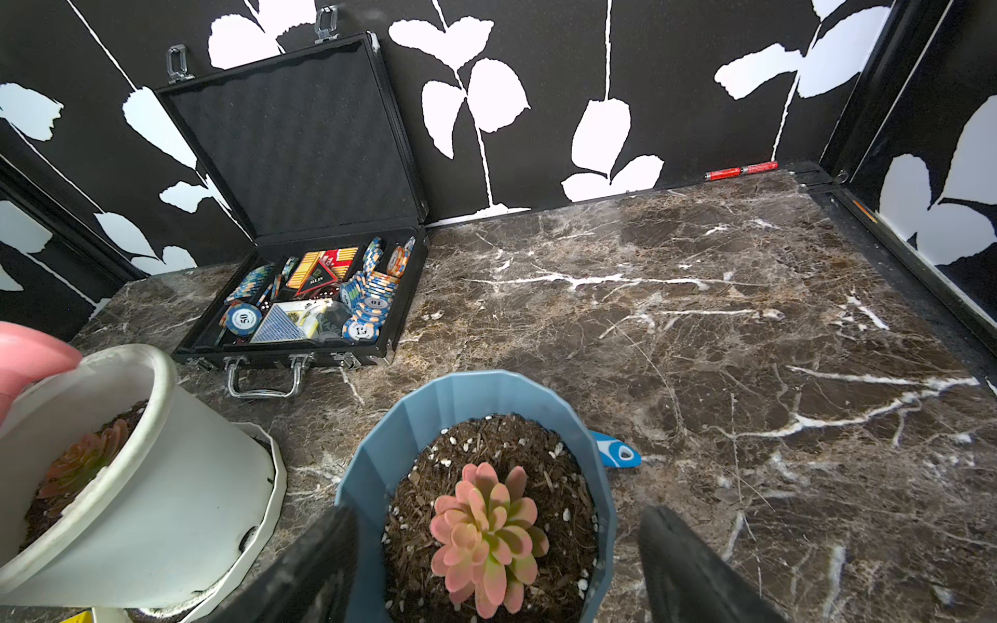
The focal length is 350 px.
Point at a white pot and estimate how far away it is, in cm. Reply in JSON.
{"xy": [147, 537], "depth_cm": 22.6}
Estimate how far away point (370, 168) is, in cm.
44.9
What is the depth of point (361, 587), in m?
0.162
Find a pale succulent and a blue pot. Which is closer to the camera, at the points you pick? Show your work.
Pale succulent: at (483, 526), depth ≈ 17.6 cm
Blue pot: at (462, 396), depth ≈ 22.0 cm
Depths: 17.6 < 22.0
Closer to the camera: pale succulent
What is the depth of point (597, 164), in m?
0.483
